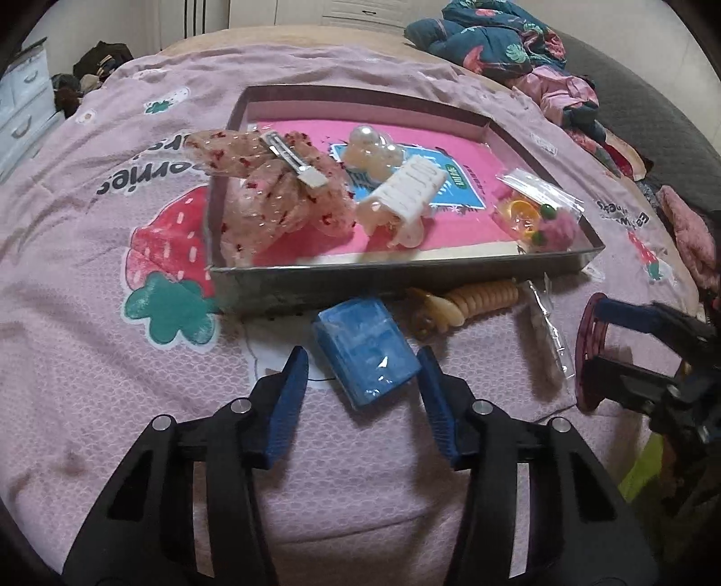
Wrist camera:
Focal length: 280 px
Locate the tray and estimate the distance from the camera (m).
Answer:
column 451, row 266, 0.124 m
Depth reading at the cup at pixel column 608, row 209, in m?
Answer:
Not in the image.
Point to a small box, then give the depth in m.
Answer:
column 365, row 347, 0.109 m
